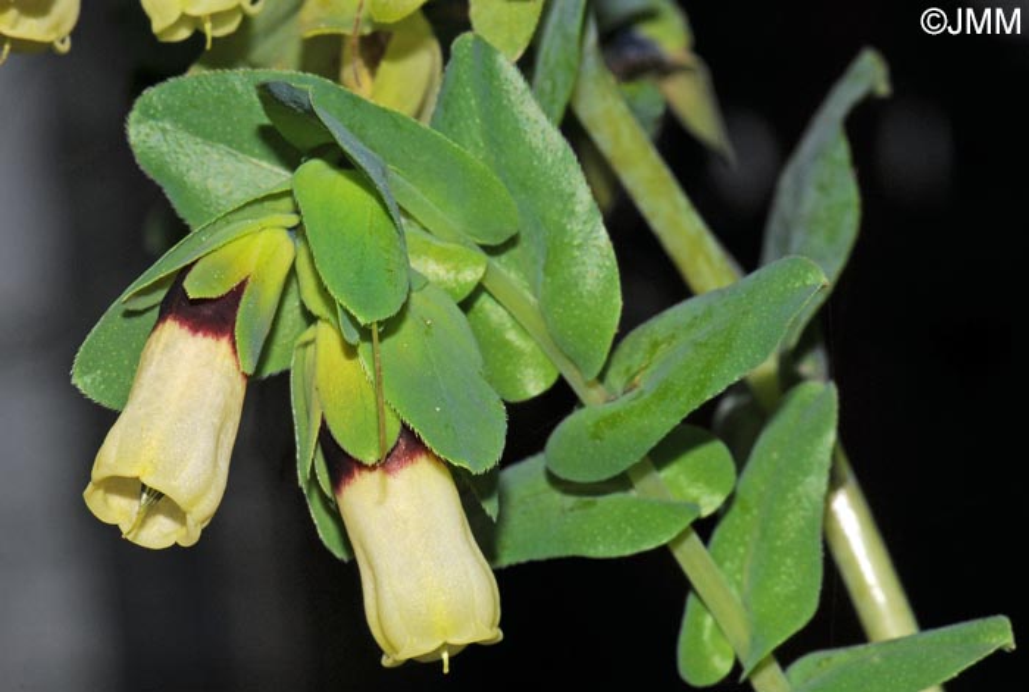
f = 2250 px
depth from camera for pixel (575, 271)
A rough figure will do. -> around 18 cm
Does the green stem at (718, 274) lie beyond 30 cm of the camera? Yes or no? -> no
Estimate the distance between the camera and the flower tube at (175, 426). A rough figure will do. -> around 17 cm
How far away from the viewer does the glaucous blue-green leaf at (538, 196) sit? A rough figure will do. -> around 18 cm
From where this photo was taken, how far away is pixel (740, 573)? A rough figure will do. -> around 20 cm
